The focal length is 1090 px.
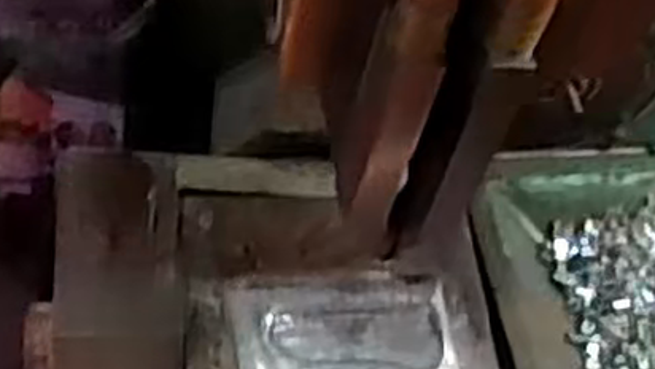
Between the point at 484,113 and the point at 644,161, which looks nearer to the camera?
the point at 484,113

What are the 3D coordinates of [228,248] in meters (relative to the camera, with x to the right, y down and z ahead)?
(-0.027, 0.017, 0.293)

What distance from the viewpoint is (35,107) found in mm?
354

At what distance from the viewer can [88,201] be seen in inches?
10.53

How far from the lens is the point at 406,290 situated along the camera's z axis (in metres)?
0.279

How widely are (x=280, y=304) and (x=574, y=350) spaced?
0.726 ft

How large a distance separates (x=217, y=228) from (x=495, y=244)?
0.643 ft

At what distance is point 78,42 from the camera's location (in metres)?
0.348

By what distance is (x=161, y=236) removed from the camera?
11.11 inches

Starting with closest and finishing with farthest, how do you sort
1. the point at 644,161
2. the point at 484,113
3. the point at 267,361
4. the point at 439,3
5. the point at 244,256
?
the point at 439,3, the point at 484,113, the point at 267,361, the point at 244,256, the point at 644,161

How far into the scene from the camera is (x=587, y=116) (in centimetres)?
48.5

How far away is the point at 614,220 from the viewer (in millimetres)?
501

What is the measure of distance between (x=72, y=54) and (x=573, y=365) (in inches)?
9.22

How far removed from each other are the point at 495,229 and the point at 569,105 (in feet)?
0.196

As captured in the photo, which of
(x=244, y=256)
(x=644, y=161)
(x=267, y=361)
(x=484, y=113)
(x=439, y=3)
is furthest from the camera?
(x=644, y=161)

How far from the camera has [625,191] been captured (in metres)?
0.512

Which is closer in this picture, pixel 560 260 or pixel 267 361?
pixel 267 361

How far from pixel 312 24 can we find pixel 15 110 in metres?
0.191

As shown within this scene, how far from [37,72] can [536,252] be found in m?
0.238

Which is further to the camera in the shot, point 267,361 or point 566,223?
point 566,223

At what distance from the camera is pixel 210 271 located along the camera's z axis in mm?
287

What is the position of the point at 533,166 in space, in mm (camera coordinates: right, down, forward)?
(91, -8, 504)

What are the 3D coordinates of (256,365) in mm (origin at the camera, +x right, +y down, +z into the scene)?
(-17, 43, 260)
